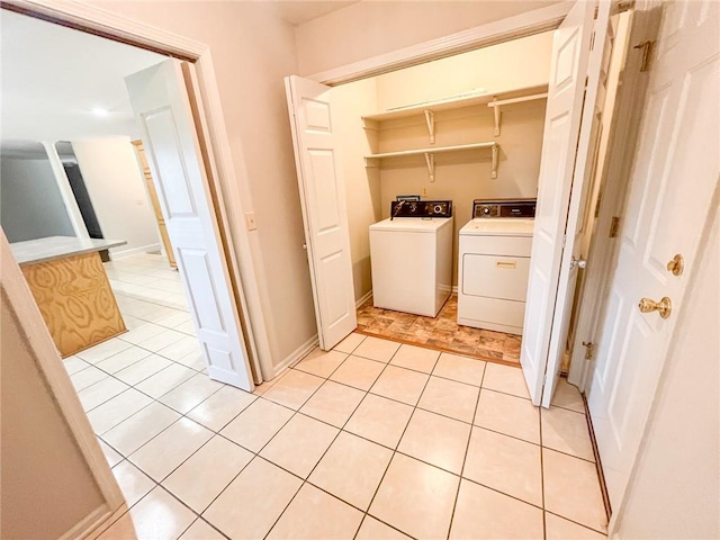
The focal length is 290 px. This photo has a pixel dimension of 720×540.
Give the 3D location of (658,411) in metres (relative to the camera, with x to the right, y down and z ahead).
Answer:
(0.85, 0.40, 0.82)

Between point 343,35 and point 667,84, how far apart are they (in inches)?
63.6

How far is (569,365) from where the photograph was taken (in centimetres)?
180

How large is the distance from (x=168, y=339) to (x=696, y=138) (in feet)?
11.6

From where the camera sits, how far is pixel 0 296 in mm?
956

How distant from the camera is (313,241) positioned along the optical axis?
2023 mm

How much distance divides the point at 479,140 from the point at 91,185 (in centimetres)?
690

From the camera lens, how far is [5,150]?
5266 millimetres

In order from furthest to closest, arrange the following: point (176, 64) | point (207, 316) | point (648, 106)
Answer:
point (207, 316) → point (176, 64) → point (648, 106)

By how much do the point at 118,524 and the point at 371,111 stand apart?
342 centimetres

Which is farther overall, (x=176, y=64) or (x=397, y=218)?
(x=397, y=218)

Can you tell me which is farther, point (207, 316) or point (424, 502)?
point (207, 316)

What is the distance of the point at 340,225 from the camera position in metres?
2.26

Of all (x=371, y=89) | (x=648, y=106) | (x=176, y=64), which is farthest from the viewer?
(x=371, y=89)

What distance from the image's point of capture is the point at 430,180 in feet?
9.90

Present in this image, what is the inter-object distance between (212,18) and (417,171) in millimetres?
2132

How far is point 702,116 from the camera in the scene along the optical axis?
774mm

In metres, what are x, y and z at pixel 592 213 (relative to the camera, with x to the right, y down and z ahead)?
(1.37, -0.33, 1.70)

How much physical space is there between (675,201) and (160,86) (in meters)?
2.21

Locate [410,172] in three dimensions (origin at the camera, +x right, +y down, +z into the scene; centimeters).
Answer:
(54, -105, 312)

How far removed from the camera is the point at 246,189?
1.71 meters

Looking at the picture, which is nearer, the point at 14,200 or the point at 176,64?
the point at 176,64

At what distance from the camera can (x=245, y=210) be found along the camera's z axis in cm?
171
